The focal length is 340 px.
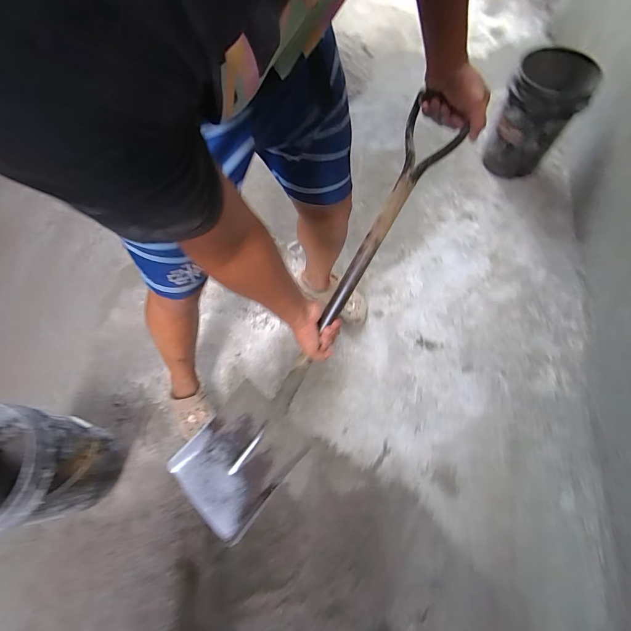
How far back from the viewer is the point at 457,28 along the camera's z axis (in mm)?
509

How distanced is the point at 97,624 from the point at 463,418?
1.110 m

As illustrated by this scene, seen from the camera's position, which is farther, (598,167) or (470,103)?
(598,167)

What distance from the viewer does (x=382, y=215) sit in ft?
2.128

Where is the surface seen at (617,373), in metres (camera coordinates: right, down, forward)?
(0.903, 0.172, 1.028)

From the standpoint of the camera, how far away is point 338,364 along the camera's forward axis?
3.945 feet

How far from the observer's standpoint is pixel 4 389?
1.193m

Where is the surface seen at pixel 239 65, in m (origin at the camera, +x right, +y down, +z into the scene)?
(-0.049, -0.160, 0.219)

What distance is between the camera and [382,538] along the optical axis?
0.918 metres

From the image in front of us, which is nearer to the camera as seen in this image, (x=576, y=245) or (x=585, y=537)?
(x=585, y=537)

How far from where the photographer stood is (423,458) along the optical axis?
1060 mm

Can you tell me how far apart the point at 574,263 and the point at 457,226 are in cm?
42.9

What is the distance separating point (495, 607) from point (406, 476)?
0.356 metres

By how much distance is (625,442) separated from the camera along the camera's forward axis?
0.967 meters

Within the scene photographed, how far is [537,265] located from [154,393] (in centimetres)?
146.8

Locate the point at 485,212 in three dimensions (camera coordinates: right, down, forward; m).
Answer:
(0.704, -0.426, 1.418)

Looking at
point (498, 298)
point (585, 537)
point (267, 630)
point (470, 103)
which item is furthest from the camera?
point (498, 298)

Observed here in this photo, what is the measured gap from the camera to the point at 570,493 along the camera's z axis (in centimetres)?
101.4

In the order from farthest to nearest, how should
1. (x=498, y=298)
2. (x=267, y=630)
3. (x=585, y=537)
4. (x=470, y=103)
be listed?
(x=498, y=298), (x=585, y=537), (x=267, y=630), (x=470, y=103)

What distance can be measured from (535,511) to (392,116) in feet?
5.570

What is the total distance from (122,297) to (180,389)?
1.631ft

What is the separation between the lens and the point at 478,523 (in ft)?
3.219
